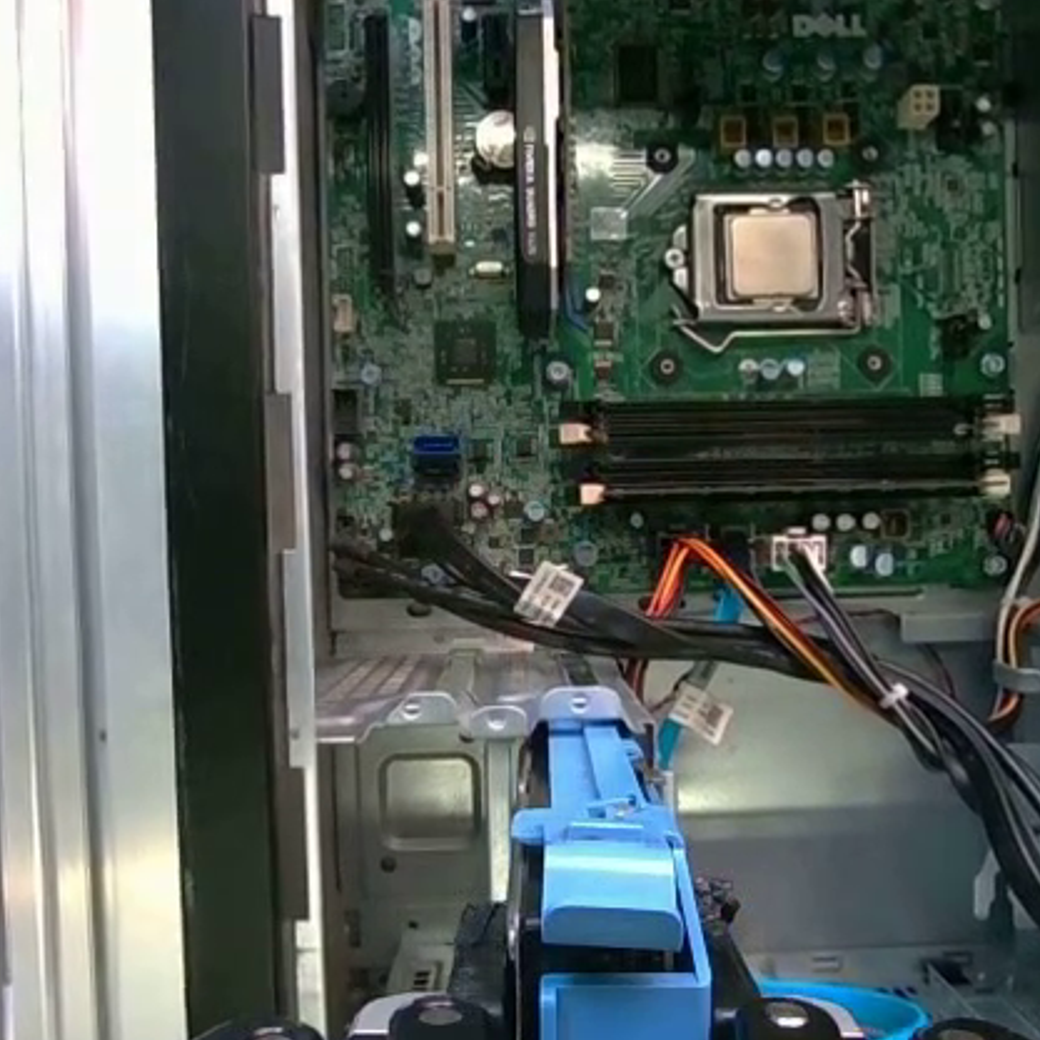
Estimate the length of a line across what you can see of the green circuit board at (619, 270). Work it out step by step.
Actual span ≈ 24.4 cm
Endpoints: (330, 270), (1006, 270)
Apparent span = 1006 − 330 = 676 px
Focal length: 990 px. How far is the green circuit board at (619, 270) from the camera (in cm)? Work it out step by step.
Depth = focal length × actual span ÷ apparent span = 990 × 24.4 ÷ 676 = 35.7 cm
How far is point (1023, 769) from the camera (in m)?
0.29
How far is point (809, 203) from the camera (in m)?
0.35
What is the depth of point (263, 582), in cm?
19.5
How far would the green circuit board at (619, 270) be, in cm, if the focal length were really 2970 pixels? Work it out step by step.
Depth = focal length × actual span ÷ apparent span = 2970 × 24.4 ÷ 676 = 107.2 cm
